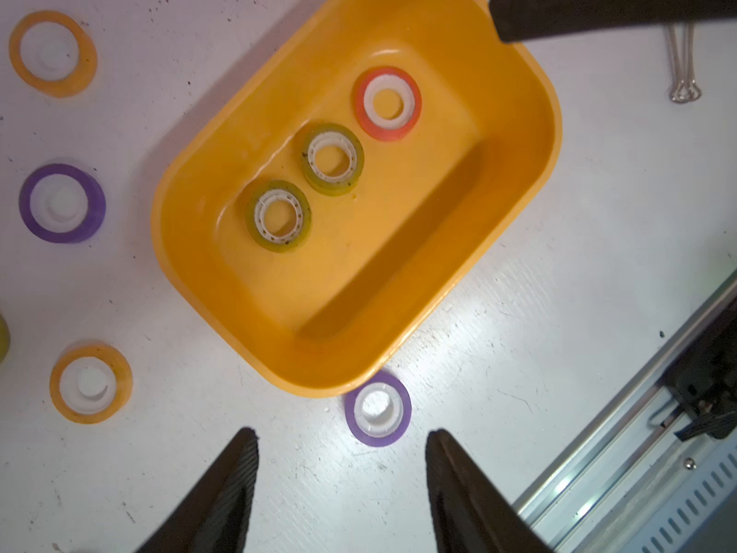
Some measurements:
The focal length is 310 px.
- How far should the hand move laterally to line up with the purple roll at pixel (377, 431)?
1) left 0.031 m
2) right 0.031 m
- 2
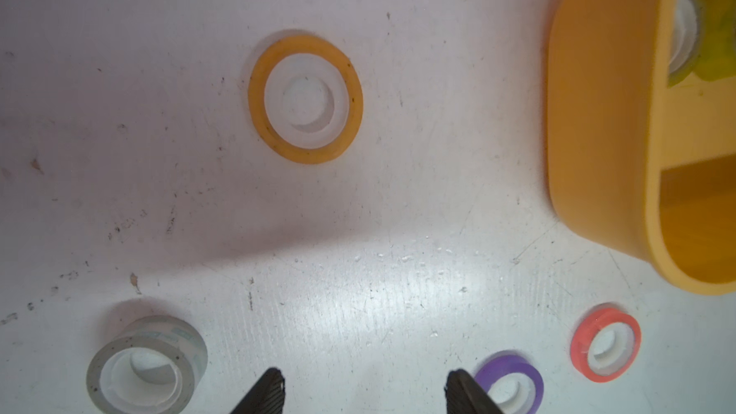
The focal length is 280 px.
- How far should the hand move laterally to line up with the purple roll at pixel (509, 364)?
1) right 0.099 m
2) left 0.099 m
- 1
